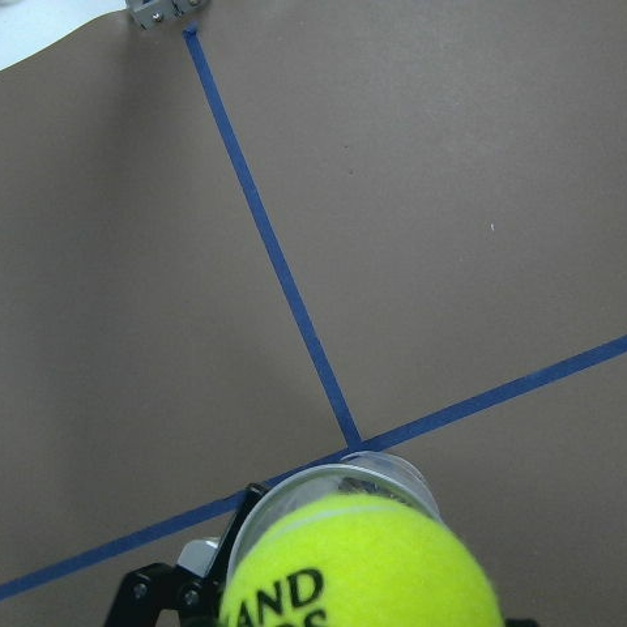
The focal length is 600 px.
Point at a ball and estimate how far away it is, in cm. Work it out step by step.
Pixel: (349, 561)
Edges: (243, 560), (474, 560)
Size in the image = 474 - 243 = 231 px
Actual size ≈ 5.3 cm
Depth = focal length * actual size / size in the image = 600 * 5.3 / 231 = 13.8 cm
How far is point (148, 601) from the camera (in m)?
0.214
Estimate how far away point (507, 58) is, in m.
0.437
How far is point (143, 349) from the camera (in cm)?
44.0
